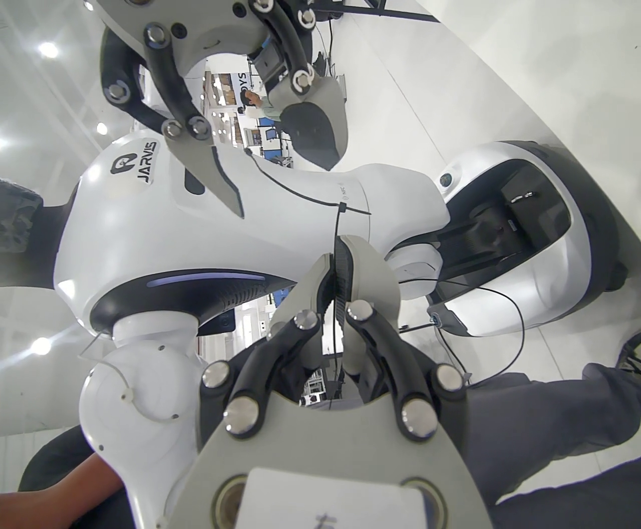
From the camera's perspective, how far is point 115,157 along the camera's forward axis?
273 millimetres

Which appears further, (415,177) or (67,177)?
(67,177)

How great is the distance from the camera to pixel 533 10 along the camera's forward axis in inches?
9.23

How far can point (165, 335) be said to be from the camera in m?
0.270

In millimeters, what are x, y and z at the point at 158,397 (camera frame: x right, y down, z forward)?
(-160, 140, 220)

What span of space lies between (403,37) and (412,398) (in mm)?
2101

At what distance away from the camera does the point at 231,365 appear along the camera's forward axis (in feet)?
0.238

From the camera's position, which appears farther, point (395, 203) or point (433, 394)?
point (395, 203)

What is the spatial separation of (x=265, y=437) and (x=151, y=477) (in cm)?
25.8

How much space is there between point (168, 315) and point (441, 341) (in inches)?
61.34

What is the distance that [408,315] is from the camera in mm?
1717

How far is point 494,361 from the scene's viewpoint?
1.104 meters

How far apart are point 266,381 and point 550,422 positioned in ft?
1.887

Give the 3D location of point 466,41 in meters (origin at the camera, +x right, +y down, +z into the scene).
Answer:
(0.213, -0.314, 0.332)

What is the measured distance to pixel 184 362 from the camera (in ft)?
0.837

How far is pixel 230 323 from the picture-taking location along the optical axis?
1.648 feet

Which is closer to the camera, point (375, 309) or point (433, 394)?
point (433, 394)
